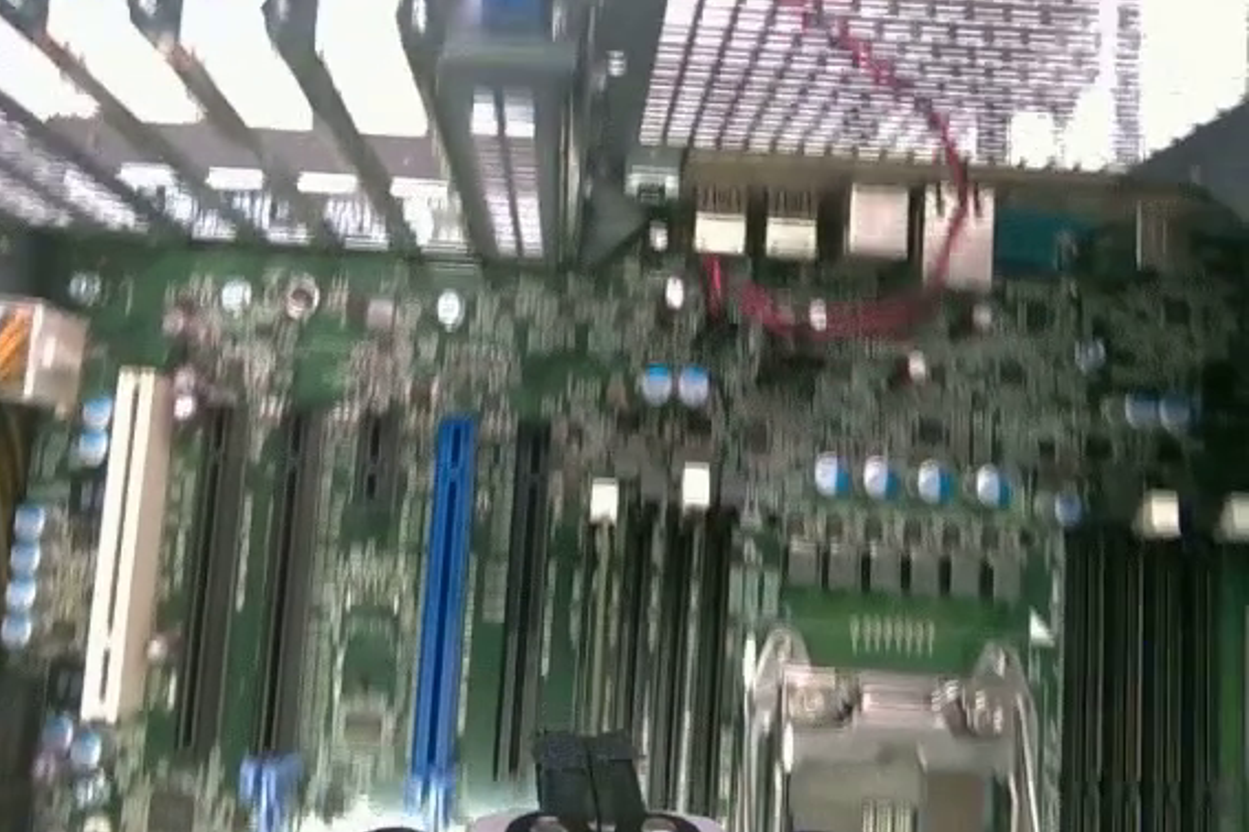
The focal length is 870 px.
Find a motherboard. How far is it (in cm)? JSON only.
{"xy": [375, 518], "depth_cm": 22.8}
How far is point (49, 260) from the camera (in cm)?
23.6
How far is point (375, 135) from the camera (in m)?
0.161
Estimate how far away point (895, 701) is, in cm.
21.7
